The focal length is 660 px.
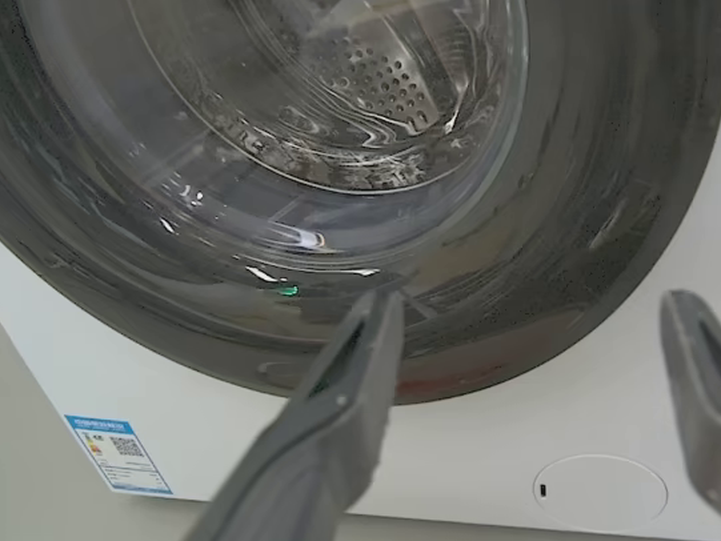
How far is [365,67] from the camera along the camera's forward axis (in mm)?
449

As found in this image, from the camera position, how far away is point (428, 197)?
1.461 ft

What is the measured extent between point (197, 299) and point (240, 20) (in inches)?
7.63

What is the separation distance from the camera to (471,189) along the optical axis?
0.41 m

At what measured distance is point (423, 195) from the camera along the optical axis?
448 mm

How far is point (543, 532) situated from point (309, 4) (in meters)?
0.50

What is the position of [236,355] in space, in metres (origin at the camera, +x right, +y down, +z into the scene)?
(-0.086, 0.061, 0.511)

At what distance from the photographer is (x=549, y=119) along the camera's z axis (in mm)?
347

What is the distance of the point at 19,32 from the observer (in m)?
0.46

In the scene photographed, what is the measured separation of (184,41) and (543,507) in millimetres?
468

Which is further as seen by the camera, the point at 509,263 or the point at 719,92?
the point at 509,263

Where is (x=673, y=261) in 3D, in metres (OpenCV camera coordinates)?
(0.198, -0.006, 0.391)

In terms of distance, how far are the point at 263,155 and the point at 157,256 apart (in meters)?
0.10

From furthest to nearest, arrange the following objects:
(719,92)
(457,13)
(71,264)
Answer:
(71,264), (457,13), (719,92)

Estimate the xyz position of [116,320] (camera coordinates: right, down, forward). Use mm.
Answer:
(-172, 36, 531)

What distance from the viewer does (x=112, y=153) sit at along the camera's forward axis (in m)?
0.50

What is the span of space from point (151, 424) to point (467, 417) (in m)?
0.31

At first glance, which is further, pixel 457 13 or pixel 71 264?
pixel 71 264

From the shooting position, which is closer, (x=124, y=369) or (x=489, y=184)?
(x=489, y=184)

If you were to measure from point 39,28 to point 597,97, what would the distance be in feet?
1.15

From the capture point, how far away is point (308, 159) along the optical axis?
0.50 meters

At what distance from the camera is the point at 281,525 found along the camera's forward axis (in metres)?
0.08

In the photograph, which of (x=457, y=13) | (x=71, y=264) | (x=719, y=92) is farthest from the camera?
(x=71, y=264)
